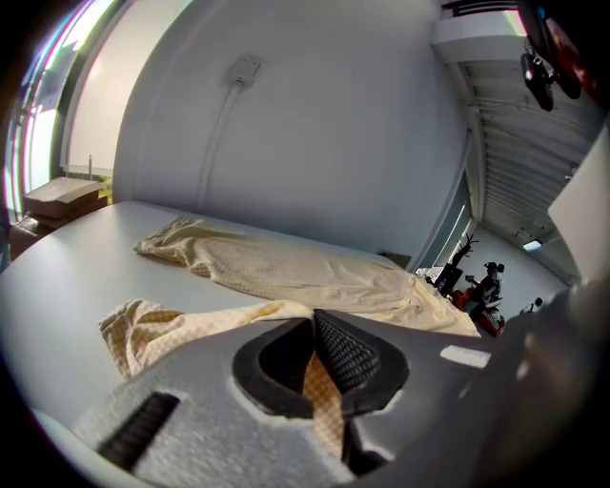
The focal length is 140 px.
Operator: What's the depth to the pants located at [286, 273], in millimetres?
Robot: Close to 299 mm.
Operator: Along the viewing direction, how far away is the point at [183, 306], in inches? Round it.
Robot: 6 in or so.
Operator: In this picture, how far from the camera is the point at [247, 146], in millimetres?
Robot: I'd say 409 mm.
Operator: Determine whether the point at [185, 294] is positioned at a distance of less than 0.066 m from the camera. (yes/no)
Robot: no
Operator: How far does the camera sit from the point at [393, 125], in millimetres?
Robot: Looks like 555 mm.
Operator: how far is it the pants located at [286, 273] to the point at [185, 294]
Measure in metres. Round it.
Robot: About 0.19 m apart.
